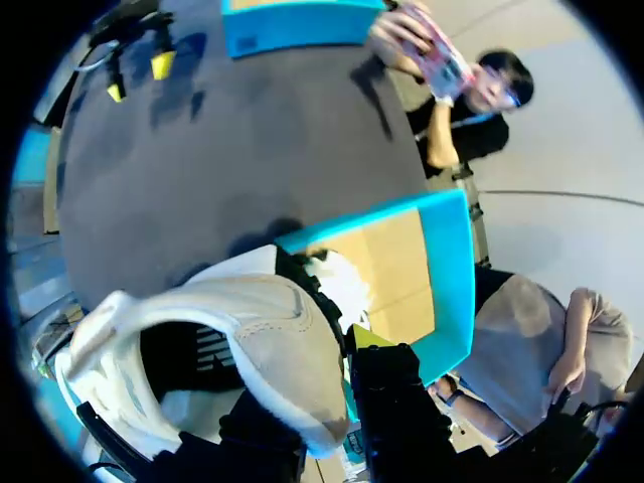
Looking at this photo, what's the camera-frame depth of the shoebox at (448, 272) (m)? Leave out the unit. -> 0.390
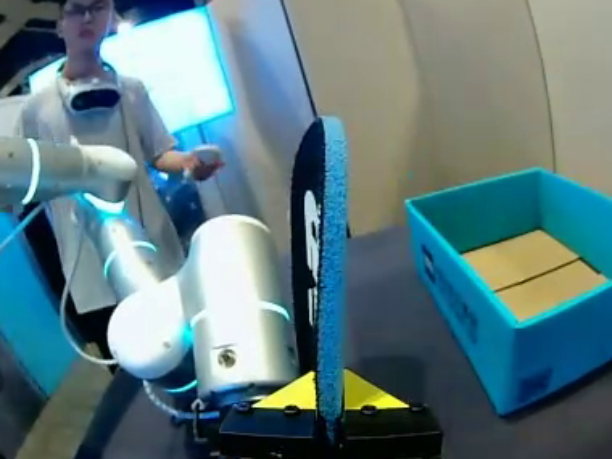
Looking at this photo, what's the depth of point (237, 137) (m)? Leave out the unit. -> 1.860
